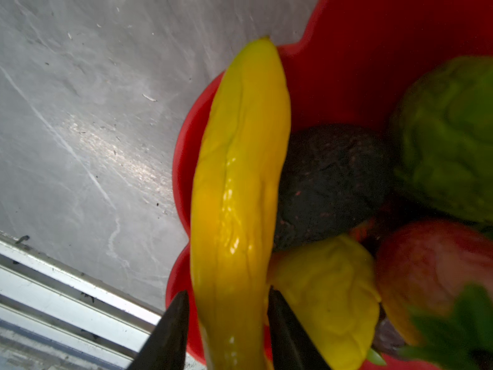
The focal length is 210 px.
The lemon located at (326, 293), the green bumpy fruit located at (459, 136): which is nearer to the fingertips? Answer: lemon
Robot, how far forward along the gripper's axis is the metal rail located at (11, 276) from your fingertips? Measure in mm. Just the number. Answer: 46
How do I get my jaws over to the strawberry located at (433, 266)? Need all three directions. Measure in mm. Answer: 82 right, 23 up and 3 back
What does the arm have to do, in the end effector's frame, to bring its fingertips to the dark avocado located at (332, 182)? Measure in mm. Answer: 48 right, 46 up and 20 forward
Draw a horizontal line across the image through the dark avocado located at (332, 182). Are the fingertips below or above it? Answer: below
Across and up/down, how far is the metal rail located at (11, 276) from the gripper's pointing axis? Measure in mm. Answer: 152 left and 36 down
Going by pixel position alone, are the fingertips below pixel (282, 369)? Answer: nope
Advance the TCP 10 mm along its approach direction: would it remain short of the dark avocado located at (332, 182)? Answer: yep
